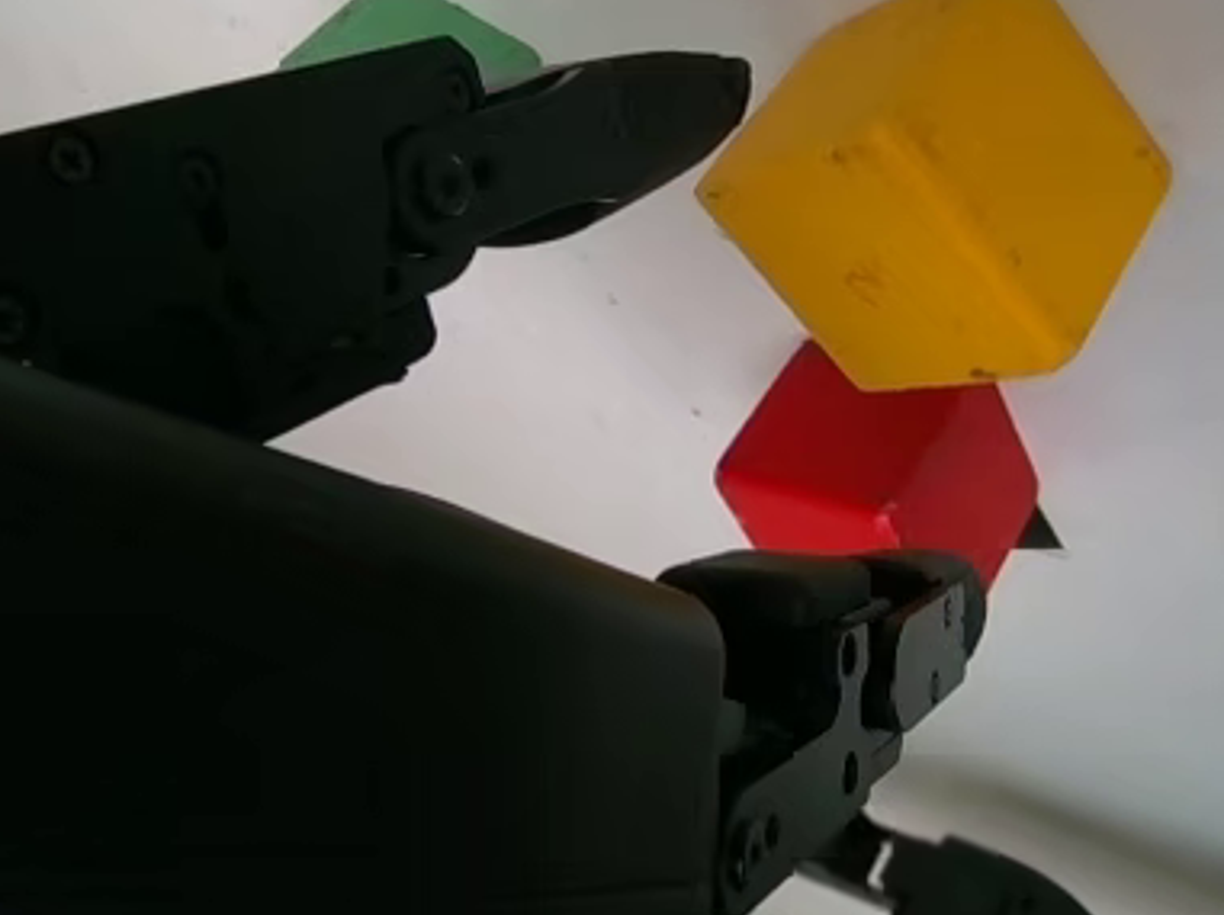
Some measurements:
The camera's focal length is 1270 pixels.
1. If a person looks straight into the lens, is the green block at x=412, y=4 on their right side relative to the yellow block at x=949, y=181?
Yes.
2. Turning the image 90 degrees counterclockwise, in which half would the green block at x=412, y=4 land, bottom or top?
Bottom.
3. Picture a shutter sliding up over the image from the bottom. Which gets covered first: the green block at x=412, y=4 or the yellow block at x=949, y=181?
The yellow block.
